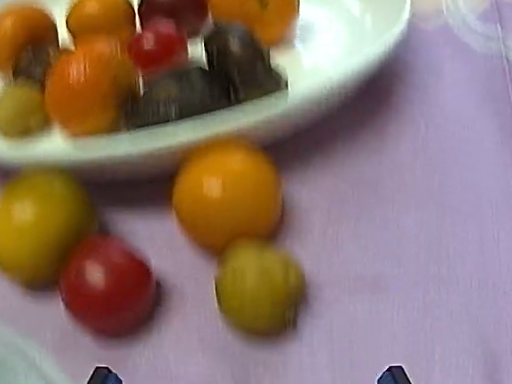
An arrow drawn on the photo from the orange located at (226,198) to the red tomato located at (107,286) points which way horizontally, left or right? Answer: left
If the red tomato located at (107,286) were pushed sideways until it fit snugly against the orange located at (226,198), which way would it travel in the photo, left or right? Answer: right
